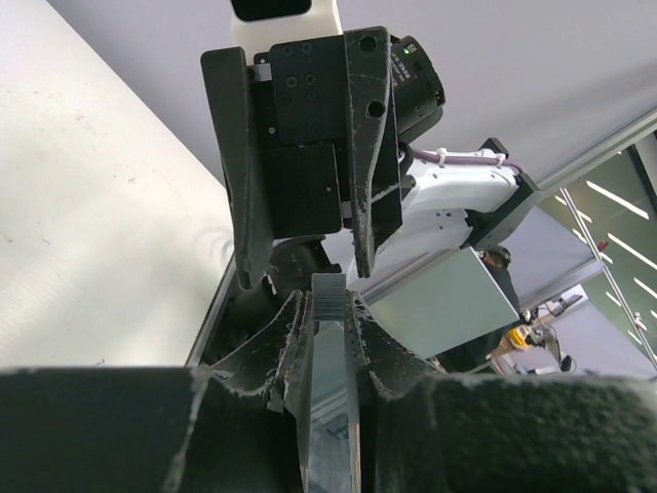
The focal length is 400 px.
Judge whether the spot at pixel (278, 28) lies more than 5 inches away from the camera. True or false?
True
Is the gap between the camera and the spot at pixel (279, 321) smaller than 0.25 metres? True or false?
True
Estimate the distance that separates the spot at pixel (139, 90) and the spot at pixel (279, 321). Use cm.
Close to 70.0 centimetres.
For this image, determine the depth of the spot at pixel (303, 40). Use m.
About 0.195 metres from the camera.
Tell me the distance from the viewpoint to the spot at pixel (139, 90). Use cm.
Looks like 67.0 centimetres.
